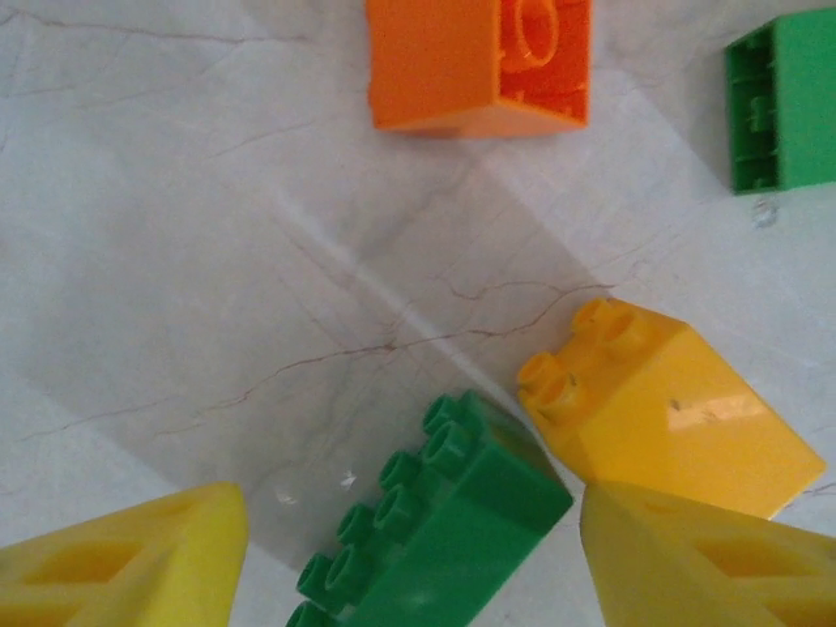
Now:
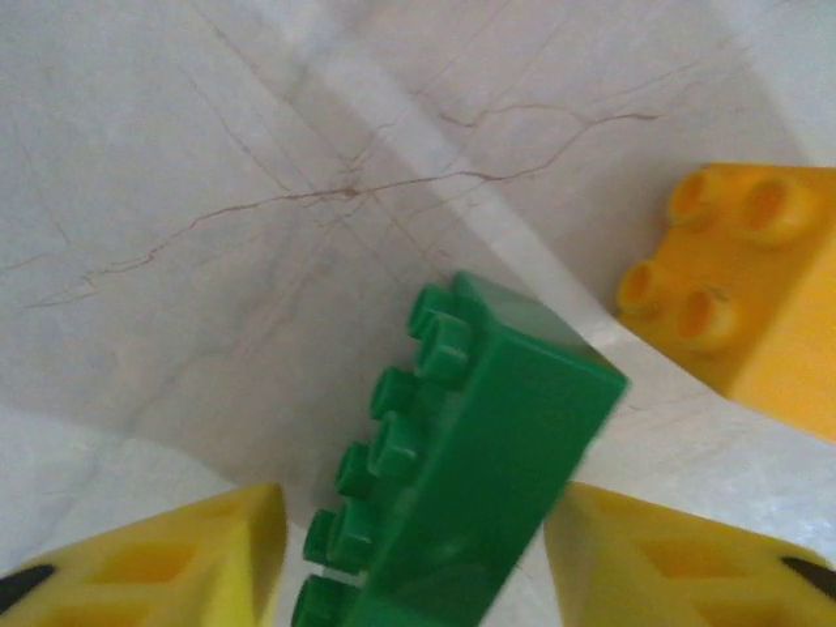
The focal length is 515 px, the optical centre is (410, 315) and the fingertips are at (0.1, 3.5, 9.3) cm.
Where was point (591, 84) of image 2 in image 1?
[562, 265]
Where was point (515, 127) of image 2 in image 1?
[508, 298]
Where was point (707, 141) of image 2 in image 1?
[654, 300]
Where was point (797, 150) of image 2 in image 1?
[726, 303]
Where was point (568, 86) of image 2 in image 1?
[546, 268]
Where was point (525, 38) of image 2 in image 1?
[512, 238]
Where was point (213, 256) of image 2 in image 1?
[290, 395]
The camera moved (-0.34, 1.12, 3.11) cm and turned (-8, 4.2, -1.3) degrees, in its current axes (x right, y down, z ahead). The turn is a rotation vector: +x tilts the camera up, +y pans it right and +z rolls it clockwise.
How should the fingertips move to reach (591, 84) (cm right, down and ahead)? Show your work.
Match in image 1: (562, 265)
Lens distortion: small
Corrected for the turn = (562, 265) rotated by (8, -4.2, 1.3) degrees = (527, 196)
Shift in y = 196 - 84 = 112 px
Pixels from centre = 196 - 315 = -119 px
Depth = (focal length · move down - pixels from centre · move ahead) / shift = (515 · 1.12 - (-119) · 3.11) / 112 = (576.8 - (-370.09)) / 112 = 946.89 / 112 = 8.5 cm
Right of the camera = (x - centre x) · depth / focal length = (591 - 410) · 8.5 / 515 = 3.0 cm
Down from the camera = (y - centre y) · depth / focal length = (84 - 315) · 8.5 / 515 = -3.8 cm
Offset = (right, down, depth) - fingertips = (3.0, -3.8, 8.5) - (0.1, 3.5, 9.3) = (2.9, -7.3, -0.8) cm
Between the fingers? no
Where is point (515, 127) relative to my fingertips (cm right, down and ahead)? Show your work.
Match in image 1: (508, 298)
Lens distortion: small
Corrected for the turn = (508, 298) rotated by (8, -4.2, 1.3) degrees = (472, 228)
Shift in y = 228 - 127 = 101 px
Pixels from centre = 228 - 315 = -87 px
Depth = (focal length · move down - pixels from centre · move ahead) / shift = (515 · 1.12 - (-87) · 3.11) / 101 = (576.8 - (-270.57)) / 101 = 847.37 / 101 = 8.4 cm
Right of the camera = (x - centre x) · depth / focal length = (515 - 410) · 8.4 / 515 = 1.7 cm
Down from the camera = (y - centre y) · depth / focal length = (127 - 315) · 8.4 / 515 = -3.1 cm
Offset = (right, down, depth) - fingertips = (1.7, -3.1, 8.4) - (0.1, 3.5, 9.3) = (1.6, -6.6, -0.9) cm
Between the fingers? no
